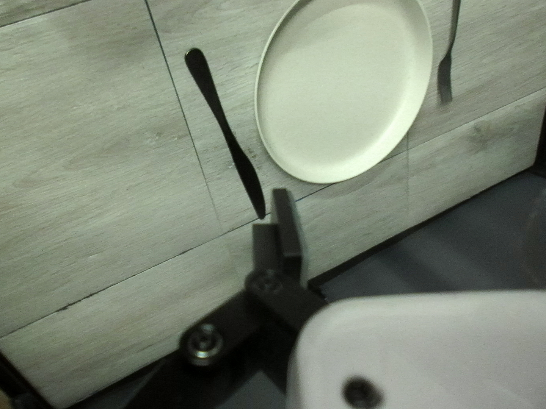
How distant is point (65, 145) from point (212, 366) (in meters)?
0.377

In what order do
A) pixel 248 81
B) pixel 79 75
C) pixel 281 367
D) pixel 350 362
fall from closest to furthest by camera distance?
pixel 350 362 < pixel 281 367 < pixel 79 75 < pixel 248 81

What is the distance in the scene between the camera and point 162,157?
45.6 cm

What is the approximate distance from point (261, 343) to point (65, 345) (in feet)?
1.647

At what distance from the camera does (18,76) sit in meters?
0.357

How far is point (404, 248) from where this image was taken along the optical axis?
762 millimetres

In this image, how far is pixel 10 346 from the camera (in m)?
0.475

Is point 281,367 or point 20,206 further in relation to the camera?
point 20,206

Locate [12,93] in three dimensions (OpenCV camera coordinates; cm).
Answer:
(-23.9, -10.2, 36.1)

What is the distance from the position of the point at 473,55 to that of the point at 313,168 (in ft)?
0.942

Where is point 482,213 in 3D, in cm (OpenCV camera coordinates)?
(37.5, 1.6, 76.9)

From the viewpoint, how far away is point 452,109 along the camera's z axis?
0.635 m

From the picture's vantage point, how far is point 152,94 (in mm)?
420

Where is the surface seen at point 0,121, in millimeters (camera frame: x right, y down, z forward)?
(-254, -78, 366)

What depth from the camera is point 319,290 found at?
742 mm

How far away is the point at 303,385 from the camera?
0.074m

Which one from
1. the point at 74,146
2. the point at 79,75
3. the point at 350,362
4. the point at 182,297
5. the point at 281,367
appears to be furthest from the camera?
the point at 182,297

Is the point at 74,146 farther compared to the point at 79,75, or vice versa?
the point at 74,146

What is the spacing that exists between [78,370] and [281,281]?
0.544m

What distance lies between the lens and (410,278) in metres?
0.718

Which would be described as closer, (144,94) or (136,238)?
(144,94)

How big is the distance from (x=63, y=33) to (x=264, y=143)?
0.766ft

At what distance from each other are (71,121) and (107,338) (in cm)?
29.8
